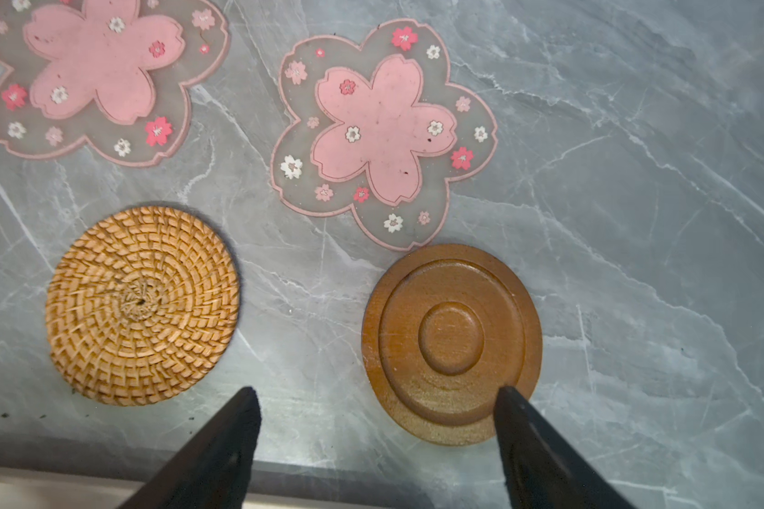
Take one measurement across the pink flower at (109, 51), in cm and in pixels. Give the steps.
Real span: about 9.5 cm
Edge pixels: (31, 49), (180, 53)
Span in the image = sqrt((180 - 31)^2 + (53 - 49)^2) = 149 px
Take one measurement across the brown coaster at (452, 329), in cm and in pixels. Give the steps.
Real span: about 10.9 cm
Edge pixels: (386, 410), (514, 274)
Span in the image = sqrt((514 - 386)^2 + (410 - 274)^2) = 187 px
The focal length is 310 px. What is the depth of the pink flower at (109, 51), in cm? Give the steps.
Distance = focal length * real span / span in the image = 310 * 9.5 / 149 = 19.8 cm
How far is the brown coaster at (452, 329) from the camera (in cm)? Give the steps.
Distance = focal length * real span / span in the image = 310 * 10.9 / 187 = 18.1 cm
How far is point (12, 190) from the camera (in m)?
0.189
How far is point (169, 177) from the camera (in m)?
0.197
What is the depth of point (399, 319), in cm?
18.8
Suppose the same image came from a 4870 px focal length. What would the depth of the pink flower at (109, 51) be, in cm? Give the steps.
Distance = focal length * real span / span in the image = 4870 * 9.5 / 149 = 310.5 cm
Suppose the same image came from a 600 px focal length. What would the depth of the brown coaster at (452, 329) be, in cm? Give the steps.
Distance = focal length * real span / span in the image = 600 * 10.9 / 187 = 35.0 cm
